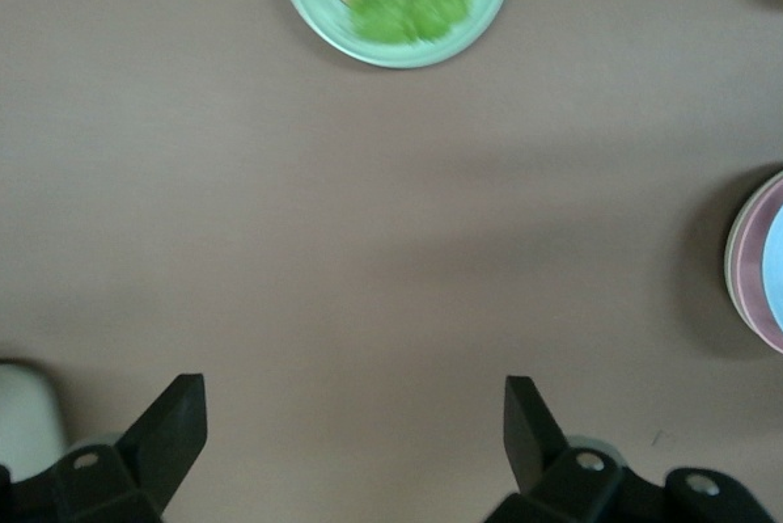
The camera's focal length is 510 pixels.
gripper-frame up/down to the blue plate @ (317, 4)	Up: 22 centimetres
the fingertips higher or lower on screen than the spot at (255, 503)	Higher
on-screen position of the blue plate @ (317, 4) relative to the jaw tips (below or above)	Above
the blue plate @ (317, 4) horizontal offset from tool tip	Left: 5 centimetres
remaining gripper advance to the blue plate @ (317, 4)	30 centimetres
